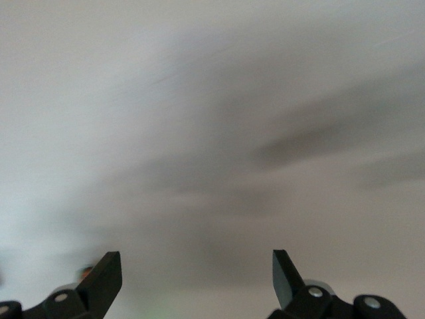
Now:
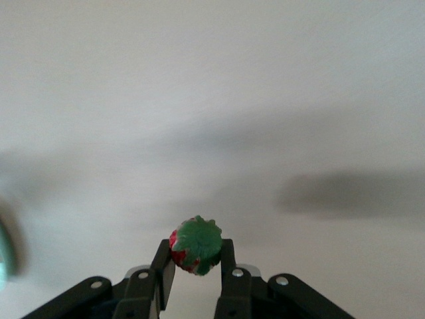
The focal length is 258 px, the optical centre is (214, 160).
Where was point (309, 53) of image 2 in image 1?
[129, 109]
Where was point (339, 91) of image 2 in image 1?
[157, 135]
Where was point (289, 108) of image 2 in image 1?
[131, 148]
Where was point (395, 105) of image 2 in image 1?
[194, 143]
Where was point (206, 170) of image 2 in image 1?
[96, 194]
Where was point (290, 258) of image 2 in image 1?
[172, 247]
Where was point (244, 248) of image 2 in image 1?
[142, 244]
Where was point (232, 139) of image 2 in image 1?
[104, 172]
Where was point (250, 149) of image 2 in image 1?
[118, 178]
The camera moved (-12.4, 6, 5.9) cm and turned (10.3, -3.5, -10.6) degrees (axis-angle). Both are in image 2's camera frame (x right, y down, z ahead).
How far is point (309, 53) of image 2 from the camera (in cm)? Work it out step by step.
In image 1: (129, 109)
Lens distortion: small
Corrected for the turn = (129, 109) rotated by (-10.3, 3.5, 10.6) degrees = (154, 144)
Shift in x = 154 - 309 = -155 px
Pixels from centre = 154 - 214 = -60 px
Depth = (focal length · move right - pixels from centre · move ahead) / shift = (258 · (-12.4) - (-60) · 5.9) / (-155) = (-3199.2 - (-354)) / (-155) = -2845.2 / (-155) = 18.4 cm
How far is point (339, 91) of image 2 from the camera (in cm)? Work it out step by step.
In image 1: (157, 135)
Lens distortion: small
Corrected for the turn = (157, 135) rotated by (-10.3, 3.5, 10.6) degrees = (175, 173)
Shift in x = 175 - 339 = -164 px
Pixels from centre = 175 - 214 = -39 px
Depth = (focal length · move right - pixels from centre · move ahead) / shift = (258 · (-12.4) - (-39) · 5.9) / (-164) = (-3199.2 - (-230.1)) / (-164) = -2969.1 / (-164) = 18.1 cm
